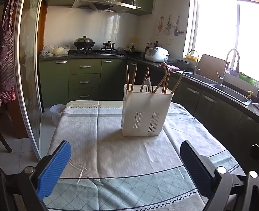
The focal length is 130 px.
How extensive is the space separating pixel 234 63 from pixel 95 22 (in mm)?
2186

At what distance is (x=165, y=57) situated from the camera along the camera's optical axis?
67.38 inches

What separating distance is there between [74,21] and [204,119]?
2.27m

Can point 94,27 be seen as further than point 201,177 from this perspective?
Yes

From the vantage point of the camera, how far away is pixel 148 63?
1.52 meters

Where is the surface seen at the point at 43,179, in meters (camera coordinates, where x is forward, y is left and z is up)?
(0.061, 0.053, -0.046)

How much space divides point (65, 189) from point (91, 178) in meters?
0.07

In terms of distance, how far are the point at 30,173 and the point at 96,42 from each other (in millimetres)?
2395

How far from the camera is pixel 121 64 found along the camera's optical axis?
1.94 meters

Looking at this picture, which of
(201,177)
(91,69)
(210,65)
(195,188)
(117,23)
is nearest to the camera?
(201,177)

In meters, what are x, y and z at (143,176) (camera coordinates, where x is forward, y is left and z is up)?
(0.293, -0.035, -0.175)

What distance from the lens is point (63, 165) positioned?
0.09 meters

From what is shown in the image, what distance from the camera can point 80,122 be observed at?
18.06 inches

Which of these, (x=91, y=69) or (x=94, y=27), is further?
(x=94, y=27)

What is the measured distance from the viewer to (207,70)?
4.429ft

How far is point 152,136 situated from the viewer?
0.44 metres

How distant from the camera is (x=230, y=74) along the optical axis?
3.775ft

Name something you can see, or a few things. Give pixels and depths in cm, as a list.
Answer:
- table (117, 180): 27.6 cm
- white holder (146, 110): 39.0 cm
